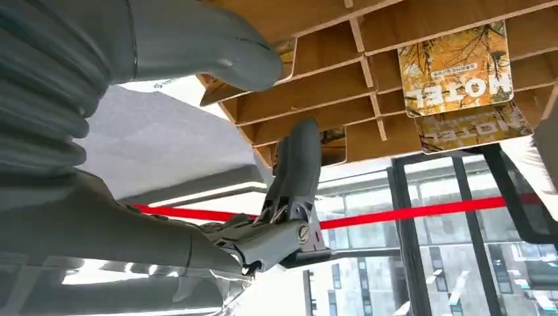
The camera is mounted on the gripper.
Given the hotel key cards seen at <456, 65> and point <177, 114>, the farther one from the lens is point <177, 114>.
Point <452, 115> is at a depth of 0.6 ft.
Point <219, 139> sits 7.9 ft from the camera.
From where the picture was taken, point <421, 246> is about 9.7 ft away.
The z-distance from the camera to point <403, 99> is 0.6 ft.
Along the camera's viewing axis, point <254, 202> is 10.3 ft out.
